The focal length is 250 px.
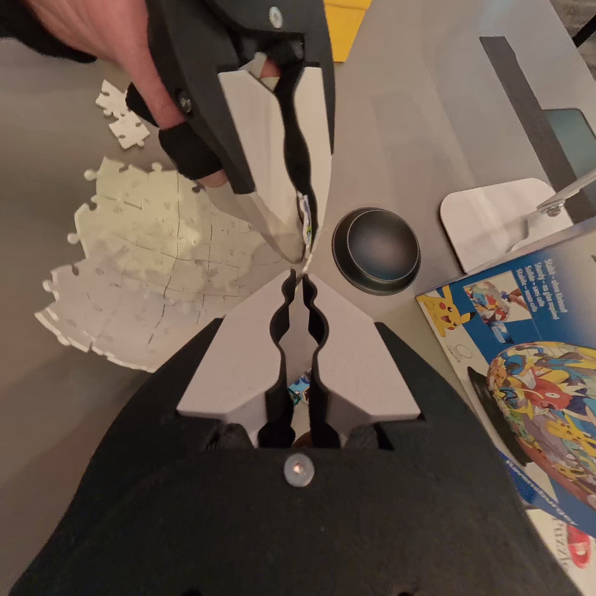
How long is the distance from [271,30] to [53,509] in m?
0.285

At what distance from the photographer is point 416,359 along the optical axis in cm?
7.9

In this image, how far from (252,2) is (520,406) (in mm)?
269

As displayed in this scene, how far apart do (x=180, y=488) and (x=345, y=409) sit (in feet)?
0.133

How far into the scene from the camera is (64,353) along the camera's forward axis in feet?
0.588

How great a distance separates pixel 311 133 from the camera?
0.129m

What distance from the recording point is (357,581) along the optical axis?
37 mm

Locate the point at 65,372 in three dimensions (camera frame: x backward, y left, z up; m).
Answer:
(-0.177, 0.164, -0.053)

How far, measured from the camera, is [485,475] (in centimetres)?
5.3

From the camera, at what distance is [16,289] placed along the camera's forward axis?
0.183 metres

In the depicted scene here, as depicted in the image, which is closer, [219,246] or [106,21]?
[106,21]

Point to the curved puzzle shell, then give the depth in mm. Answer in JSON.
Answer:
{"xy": [145, 258], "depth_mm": 177}

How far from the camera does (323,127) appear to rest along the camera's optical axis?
0.135 meters

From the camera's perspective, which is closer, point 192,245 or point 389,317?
point 192,245

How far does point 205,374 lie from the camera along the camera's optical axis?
7.3 centimetres

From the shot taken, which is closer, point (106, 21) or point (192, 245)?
point (106, 21)

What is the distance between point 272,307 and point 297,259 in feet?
0.185

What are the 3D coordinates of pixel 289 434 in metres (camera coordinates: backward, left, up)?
(-0.192, 0.006, -0.105)
